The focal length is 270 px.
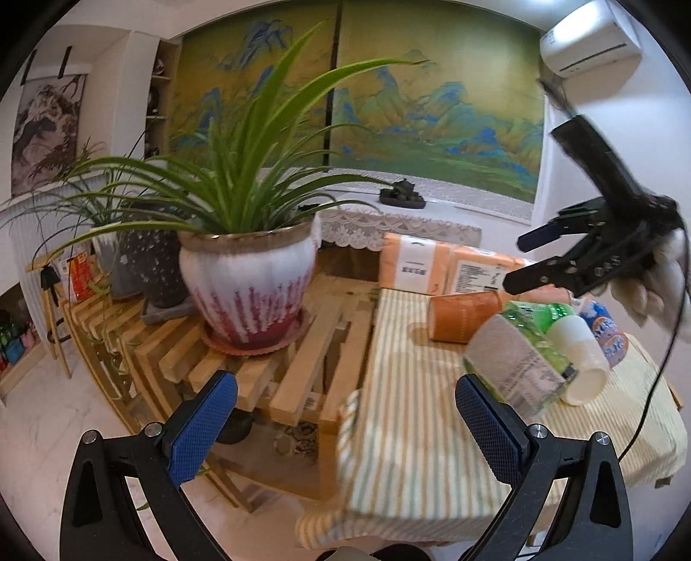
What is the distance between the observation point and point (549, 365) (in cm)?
16.9

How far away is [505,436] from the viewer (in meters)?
0.065

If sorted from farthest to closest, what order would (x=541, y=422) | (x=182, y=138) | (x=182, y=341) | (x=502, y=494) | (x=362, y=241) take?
1. (x=182, y=138)
2. (x=362, y=241)
3. (x=182, y=341)
4. (x=541, y=422)
5. (x=502, y=494)

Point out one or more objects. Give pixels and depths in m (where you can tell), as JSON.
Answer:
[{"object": "white cup", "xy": [578, 358]}, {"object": "potted plant", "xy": [246, 285], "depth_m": 0.240}]

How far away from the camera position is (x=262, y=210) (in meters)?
0.278

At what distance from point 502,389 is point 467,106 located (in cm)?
182.2

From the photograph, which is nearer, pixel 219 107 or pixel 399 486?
pixel 399 486

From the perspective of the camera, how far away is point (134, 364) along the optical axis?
0.297m

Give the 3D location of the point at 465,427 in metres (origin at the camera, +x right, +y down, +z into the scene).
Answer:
(0.108, 0.122, 0.203)

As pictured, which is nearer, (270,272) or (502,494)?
(502,494)

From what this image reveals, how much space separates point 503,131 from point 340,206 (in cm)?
130.0

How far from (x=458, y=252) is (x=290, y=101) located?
1.154ft

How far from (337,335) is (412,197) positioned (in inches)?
42.54

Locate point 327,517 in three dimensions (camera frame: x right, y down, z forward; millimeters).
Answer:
(-15, 164, 144)

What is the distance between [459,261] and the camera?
40.2 cm

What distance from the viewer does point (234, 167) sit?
0.218 metres

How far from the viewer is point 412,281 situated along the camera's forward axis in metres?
0.429

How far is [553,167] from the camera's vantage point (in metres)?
1.271
